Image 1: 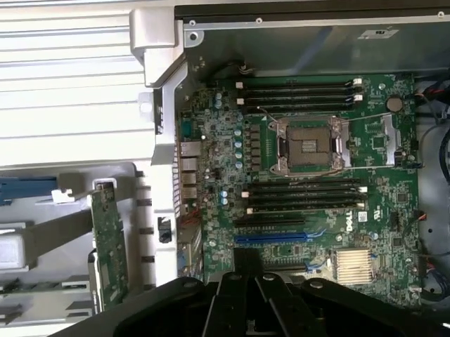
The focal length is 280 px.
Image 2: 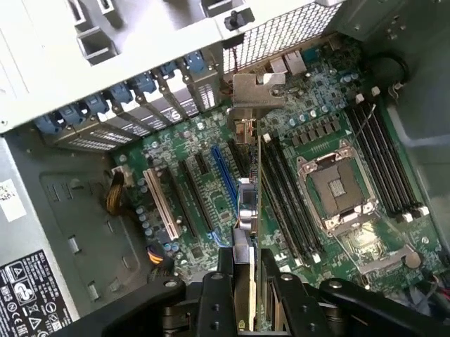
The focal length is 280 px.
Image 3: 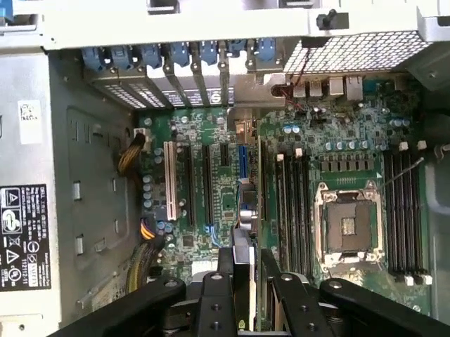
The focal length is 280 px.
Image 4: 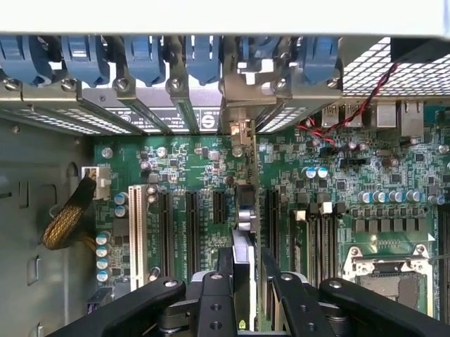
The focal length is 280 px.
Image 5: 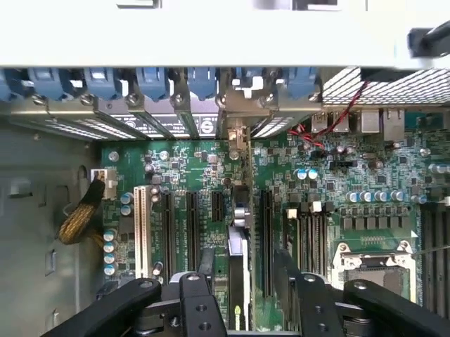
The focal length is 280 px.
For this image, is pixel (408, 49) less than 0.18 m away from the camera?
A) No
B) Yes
B
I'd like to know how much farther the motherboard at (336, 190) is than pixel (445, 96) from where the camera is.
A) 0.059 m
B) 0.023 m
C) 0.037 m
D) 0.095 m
A
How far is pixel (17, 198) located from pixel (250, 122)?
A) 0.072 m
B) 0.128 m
B
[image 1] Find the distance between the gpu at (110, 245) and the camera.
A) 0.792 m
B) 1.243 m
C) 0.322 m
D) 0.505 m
C
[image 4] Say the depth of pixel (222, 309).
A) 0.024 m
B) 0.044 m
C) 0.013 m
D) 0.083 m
D
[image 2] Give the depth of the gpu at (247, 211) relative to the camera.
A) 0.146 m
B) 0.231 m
A
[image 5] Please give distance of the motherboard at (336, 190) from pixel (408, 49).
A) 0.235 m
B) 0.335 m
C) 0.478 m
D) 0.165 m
D
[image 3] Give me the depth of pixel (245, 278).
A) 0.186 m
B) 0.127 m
B
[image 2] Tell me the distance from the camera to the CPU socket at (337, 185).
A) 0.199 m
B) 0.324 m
B
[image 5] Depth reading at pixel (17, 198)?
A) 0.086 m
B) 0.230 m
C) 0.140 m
C
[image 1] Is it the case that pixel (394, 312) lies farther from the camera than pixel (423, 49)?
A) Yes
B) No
B
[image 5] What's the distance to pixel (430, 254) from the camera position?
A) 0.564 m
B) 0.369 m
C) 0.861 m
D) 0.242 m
D
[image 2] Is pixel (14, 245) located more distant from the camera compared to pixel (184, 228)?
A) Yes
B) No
B
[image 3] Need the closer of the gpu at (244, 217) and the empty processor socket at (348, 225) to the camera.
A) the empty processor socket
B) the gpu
B
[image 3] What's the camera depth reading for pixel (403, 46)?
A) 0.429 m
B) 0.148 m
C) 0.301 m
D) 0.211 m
D
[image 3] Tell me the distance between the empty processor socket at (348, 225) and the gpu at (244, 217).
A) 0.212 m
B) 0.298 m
A
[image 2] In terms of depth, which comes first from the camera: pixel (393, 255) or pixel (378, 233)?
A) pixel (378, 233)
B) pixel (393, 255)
B
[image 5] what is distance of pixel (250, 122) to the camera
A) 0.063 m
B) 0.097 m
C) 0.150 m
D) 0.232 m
C
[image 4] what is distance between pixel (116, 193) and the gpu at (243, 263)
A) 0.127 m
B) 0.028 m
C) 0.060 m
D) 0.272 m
A
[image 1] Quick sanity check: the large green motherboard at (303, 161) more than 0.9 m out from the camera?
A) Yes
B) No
B
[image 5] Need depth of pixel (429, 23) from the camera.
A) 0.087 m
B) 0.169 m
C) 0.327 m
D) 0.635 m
A
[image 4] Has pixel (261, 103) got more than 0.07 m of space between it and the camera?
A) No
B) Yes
B
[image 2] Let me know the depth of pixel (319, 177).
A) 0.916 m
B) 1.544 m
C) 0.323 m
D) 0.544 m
C
